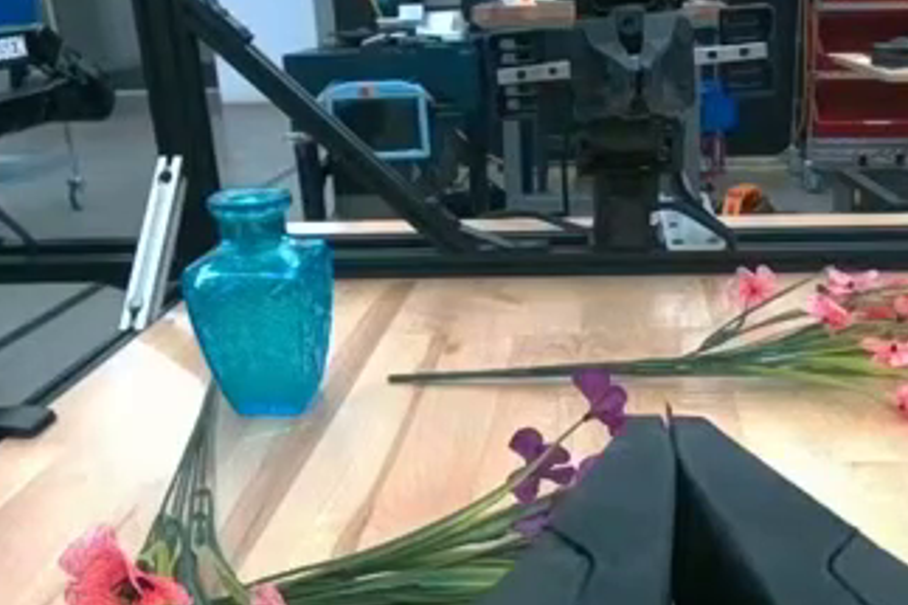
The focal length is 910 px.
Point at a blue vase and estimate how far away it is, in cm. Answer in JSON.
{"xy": [260, 279], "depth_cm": 49.5}
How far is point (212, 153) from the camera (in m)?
0.75
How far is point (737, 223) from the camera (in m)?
0.85
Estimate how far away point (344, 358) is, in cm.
60.8
